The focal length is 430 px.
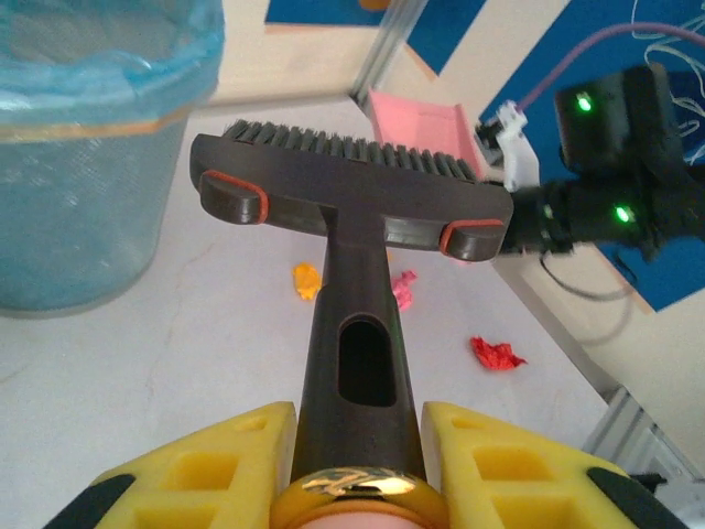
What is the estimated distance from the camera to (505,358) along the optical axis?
604 millimetres

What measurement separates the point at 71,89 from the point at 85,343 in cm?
28.2

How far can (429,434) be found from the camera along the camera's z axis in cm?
8.5

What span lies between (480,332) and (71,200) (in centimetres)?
53.9

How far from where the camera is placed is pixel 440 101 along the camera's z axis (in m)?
0.793

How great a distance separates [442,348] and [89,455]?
1.372 ft

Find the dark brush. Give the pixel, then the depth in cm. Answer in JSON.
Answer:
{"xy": [350, 193], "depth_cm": 17.1}

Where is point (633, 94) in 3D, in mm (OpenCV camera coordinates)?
(187, -113, 285)

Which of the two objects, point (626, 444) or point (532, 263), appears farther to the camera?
point (532, 263)

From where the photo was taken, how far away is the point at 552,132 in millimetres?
668

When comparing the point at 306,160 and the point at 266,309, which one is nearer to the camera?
the point at 306,160

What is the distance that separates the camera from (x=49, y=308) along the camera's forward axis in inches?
15.93

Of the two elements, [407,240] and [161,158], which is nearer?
[407,240]

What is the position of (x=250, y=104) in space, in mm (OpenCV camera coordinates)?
(-172, -267, 723)

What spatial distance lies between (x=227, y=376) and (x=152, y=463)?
1.343 ft

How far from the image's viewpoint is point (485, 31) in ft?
2.280

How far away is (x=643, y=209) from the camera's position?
11.65 inches

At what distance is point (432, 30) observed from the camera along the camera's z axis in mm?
761
